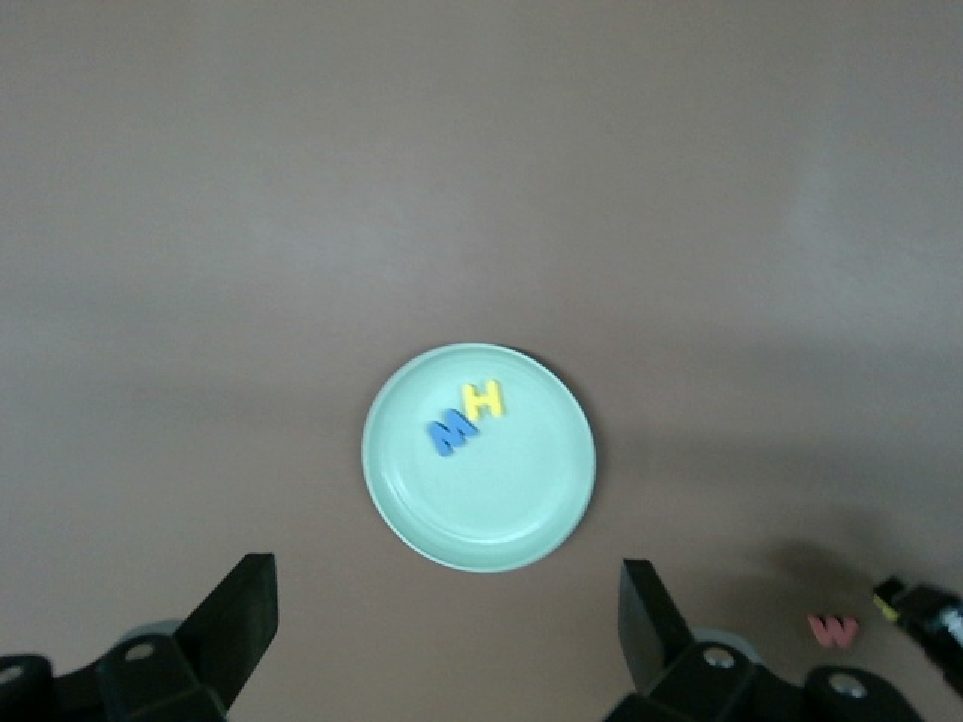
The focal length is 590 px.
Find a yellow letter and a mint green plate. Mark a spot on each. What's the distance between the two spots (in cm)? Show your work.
Yellow letter: at (476, 402), depth ≈ 50.7 cm
Mint green plate: at (486, 507), depth ≈ 52.2 cm
Offset across the image ≈ 9.6 cm
Depth offset = 52.2 - 50.7 = 1.5 cm
Distance = √(offset across the image² + depth offset²) = √(9.6² + 1.5²) = 9.7 cm
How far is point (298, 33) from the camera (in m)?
0.501
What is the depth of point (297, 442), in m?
0.546
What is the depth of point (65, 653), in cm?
60.9
